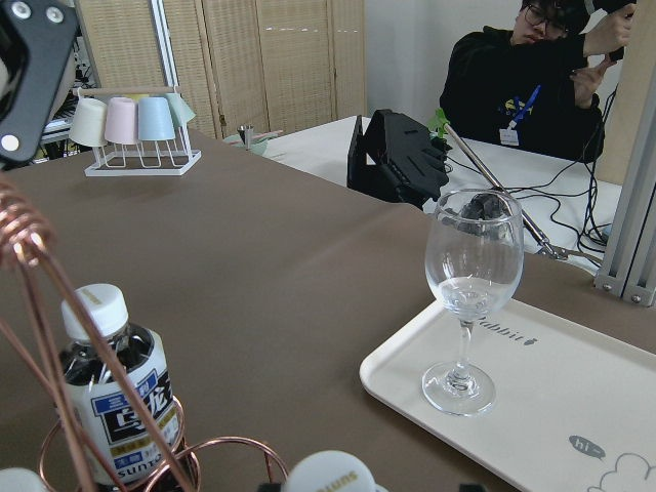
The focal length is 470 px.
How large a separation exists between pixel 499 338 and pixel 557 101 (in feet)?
3.584

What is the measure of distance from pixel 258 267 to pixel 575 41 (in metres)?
1.130

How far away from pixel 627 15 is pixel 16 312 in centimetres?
143.6

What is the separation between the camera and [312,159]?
4.521 feet

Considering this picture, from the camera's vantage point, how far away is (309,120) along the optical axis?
2442 millimetres

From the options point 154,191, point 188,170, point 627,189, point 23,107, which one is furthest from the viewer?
point 188,170

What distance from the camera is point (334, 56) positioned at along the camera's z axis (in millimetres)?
2438

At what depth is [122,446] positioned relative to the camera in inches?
11.17

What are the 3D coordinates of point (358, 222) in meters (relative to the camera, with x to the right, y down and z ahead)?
(0.048, -0.036, 0.787)

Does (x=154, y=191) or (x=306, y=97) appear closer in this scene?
(x=154, y=191)

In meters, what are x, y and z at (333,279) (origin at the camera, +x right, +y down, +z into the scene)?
(0.006, 0.047, 0.643)

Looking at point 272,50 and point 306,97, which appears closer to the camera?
point 272,50

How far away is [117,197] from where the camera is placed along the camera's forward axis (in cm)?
94.5

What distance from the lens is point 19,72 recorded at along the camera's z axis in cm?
16.5

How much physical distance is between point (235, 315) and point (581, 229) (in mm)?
729

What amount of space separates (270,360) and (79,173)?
2.678 ft

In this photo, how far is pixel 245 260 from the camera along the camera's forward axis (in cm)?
70.0

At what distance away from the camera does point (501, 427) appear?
41.8cm

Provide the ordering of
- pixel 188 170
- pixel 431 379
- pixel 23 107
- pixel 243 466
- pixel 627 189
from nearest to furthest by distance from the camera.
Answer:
pixel 23 107
pixel 243 466
pixel 431 379
pixel 627 189
pixel 188 170

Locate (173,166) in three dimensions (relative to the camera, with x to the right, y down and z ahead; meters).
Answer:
(-0.348, -0.174, 1.060)

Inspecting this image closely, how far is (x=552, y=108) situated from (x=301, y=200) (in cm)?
91.4

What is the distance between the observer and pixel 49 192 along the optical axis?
988 mm
